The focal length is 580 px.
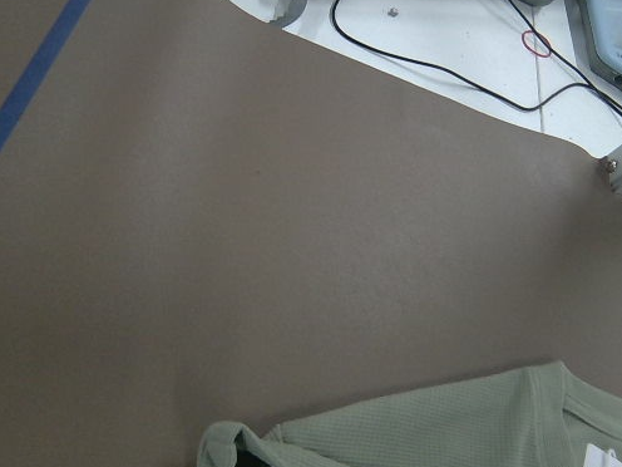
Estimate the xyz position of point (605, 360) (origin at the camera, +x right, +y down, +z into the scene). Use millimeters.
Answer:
(174, 76, 338)

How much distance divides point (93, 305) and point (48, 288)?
2.0cm

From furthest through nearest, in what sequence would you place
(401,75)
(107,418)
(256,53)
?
(401,75), (256,53), (107,418)

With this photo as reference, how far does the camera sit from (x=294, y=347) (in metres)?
0.276

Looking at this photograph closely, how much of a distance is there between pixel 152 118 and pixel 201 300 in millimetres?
104

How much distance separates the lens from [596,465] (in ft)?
0.988

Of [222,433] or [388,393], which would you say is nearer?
[222,433]

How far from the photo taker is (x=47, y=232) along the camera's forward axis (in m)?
0.262

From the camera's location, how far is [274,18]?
20.98 inches

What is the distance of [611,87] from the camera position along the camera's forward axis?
683 millimetres

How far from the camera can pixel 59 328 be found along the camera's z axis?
24.5cm

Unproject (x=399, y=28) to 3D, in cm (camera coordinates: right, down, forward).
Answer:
(9.1, -21.2, 59.6)

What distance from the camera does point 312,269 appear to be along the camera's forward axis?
0.299 meters

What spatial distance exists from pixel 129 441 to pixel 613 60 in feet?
2.202

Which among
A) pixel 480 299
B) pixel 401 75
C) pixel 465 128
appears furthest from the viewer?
pixel 401 75

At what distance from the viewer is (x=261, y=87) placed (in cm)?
34.6

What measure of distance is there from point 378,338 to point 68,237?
0.502 feet

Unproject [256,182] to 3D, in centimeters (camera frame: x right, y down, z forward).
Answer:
(-2.9, -2.7, 31.3)

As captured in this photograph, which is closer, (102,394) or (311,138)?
(102,394)

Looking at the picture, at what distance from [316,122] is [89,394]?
0.194 meters

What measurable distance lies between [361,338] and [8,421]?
0.154m

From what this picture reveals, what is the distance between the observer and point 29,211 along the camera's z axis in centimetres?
26.4
